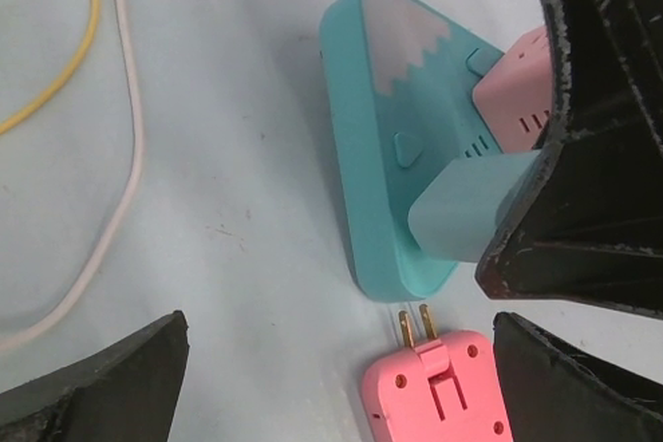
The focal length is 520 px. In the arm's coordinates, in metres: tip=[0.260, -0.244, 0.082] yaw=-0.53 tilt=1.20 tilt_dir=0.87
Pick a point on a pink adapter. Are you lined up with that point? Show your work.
Pink adapter: pixel (434, 402)
Where the gripper would land if lowered vertically: (268, 356)
Error right in the image ≈ 0.069 m
Error up in the image ≈ -0.017 m
Image right, in the arm's axes = (cos(yaw), sin(yaw)) = (cos(-0.53), sin(-0.53)) = (0.863, -0.506)
Image up, in the arm's axes = (-sin(yaw), cos(yaw)) = (0.506, 0.863)
Move = error right × image right + error up × image up = 0.069 × (0.863, -0.506) + (-0.017) × (0.506, 0.863) = (0.051, -0.050) m
New position = tip + move = (0.260, -0.244) + (0.051, -0.050) = (0.311, -0.294) m
Distance to move = √(0.051² + (-0.050)²) = 0.071 m
Lined up (within 0.02 m)? 0.071 ≥ 0.02, so no
